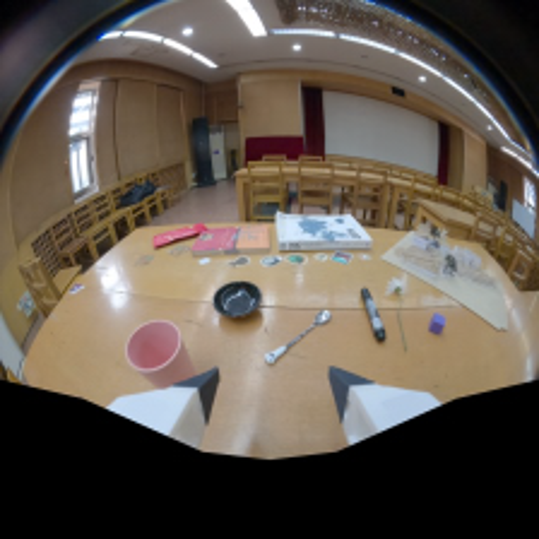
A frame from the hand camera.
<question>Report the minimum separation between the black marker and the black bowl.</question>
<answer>20 cm</answer>
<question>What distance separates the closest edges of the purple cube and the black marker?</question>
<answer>11 cm</answer>
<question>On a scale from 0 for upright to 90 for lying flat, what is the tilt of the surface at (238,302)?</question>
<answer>83 deg</answer>
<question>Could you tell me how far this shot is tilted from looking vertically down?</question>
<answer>56 deg</answer>
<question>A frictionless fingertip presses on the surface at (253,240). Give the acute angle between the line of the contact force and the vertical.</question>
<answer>1 deg</answer>
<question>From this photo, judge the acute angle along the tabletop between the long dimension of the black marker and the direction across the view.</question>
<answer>87 deg</answer>
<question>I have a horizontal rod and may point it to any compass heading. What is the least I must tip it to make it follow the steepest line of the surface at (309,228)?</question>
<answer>3 deg</answer>
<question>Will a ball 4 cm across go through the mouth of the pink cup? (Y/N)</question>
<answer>Y</answer>
